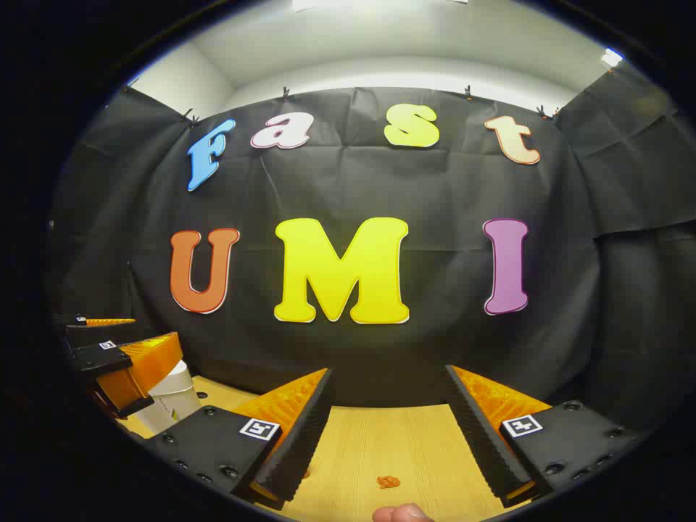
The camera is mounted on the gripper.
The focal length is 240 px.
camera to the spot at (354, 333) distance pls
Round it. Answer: It's roughly 22 in from the lens.
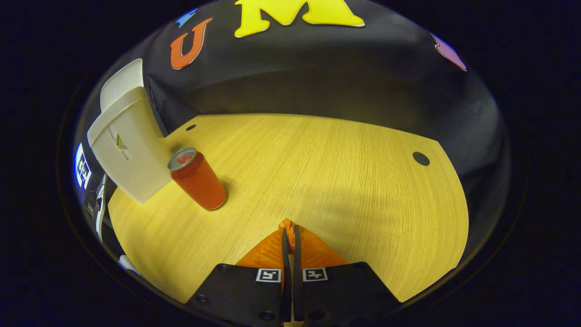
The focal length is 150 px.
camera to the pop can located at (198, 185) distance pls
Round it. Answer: It's roughly 7 in from the lens.
